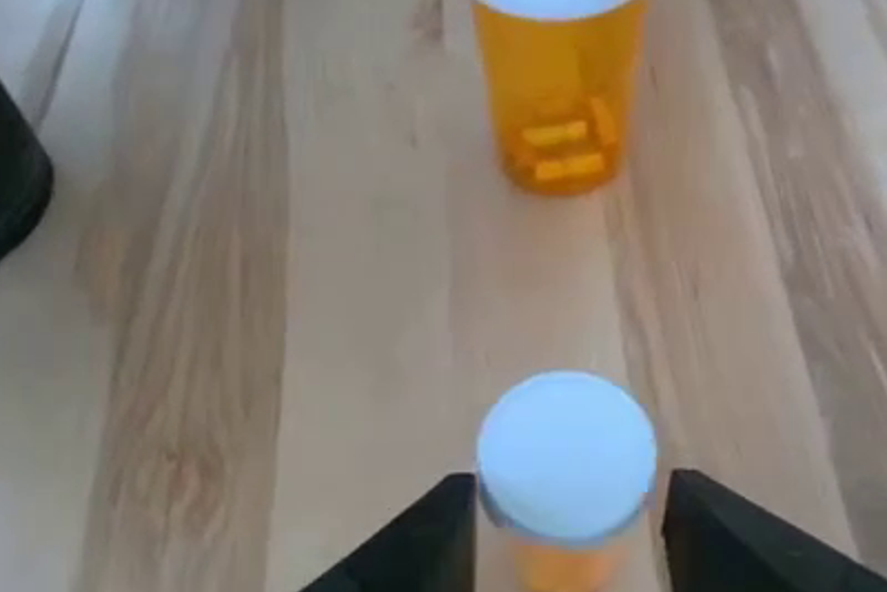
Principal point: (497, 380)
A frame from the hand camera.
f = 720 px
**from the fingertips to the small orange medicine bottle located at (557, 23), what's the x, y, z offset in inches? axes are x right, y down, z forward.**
(0.0, -3.7, 1.7)

